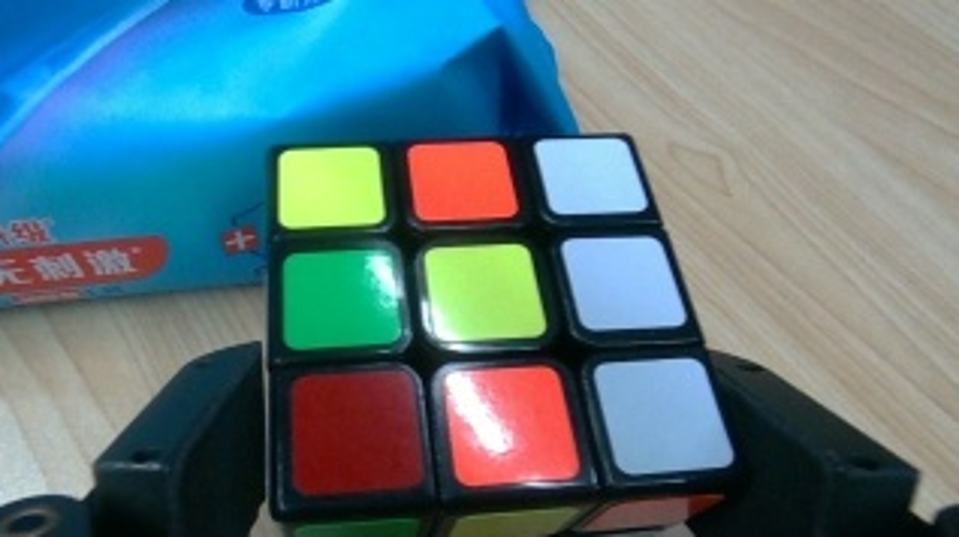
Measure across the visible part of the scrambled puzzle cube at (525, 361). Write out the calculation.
Physical size ≈ 4.8 cm
Edges: (269, 373), (703, 354)
Size in the image = √((703 - 269)² + (373 - 354)²) = 434 px
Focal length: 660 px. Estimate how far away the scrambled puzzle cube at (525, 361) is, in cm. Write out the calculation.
Distance from the camera = focal length · physical size / size in the image = 660 · 4.8 / 434 = 7.3 cm
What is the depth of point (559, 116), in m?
0.12
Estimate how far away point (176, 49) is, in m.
0.10
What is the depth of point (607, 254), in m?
0.08
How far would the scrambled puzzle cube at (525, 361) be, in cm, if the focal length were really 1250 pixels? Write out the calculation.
Distance from the camera = focal length · physical size / size in the image = 1250 · 4.8 / 434 = 13.8 cm
